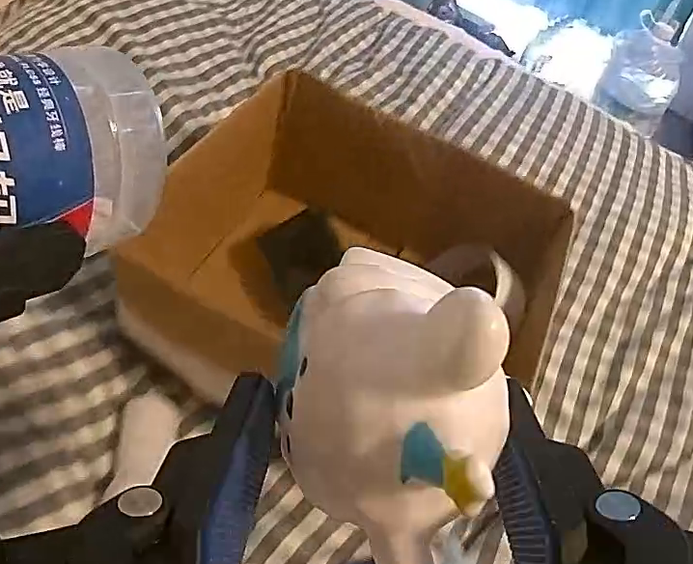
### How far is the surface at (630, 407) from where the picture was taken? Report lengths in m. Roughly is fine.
0.38 meters

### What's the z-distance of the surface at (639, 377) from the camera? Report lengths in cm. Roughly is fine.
40 centimeters

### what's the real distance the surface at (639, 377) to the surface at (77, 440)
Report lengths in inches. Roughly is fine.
15 inches

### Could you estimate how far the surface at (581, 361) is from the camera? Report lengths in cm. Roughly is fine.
41 centimeters

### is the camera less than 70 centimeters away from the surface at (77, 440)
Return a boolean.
True

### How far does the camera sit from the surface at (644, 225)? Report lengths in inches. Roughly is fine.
19 inches

